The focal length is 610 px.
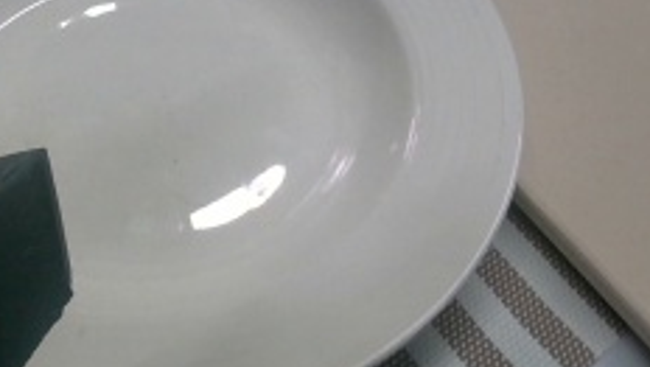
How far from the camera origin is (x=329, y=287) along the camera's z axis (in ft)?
0.473

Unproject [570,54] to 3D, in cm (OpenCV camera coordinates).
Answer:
(9.5, -5.0, 23.8)

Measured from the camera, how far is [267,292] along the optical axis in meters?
0.146

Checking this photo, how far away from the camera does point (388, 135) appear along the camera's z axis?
0.182 m

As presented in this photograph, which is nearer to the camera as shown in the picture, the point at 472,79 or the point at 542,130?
the point at 472,79

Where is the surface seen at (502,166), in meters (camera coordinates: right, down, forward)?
(0.048, -0.004, 0.163)

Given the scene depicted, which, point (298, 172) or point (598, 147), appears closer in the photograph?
point (298, 172)

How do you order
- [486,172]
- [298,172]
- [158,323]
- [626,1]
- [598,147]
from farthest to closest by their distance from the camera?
1. [626,1]
2. [598,147]
3. [298,172]
4. [486,172]
5. [158,323]

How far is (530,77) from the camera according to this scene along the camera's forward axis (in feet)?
0.752

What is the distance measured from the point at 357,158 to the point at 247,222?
3.9 centimetres

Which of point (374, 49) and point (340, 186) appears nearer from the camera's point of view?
point (340, 186)

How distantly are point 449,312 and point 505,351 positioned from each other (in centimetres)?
1.9

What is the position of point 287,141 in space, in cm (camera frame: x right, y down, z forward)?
(-1.2, -1.3, 19.3)

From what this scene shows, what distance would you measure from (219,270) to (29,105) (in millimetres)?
81

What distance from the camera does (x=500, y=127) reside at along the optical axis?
17.1cm

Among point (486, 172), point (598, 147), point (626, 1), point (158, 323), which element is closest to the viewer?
point (158, 323)

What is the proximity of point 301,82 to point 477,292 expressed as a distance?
3.50 inches

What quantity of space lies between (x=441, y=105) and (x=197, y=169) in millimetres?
75

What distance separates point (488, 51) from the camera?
188mm

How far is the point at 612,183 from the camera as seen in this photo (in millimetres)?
206

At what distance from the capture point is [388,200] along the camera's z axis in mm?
164

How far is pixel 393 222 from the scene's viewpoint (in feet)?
0.517

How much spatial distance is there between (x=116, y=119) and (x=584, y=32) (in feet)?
0.594
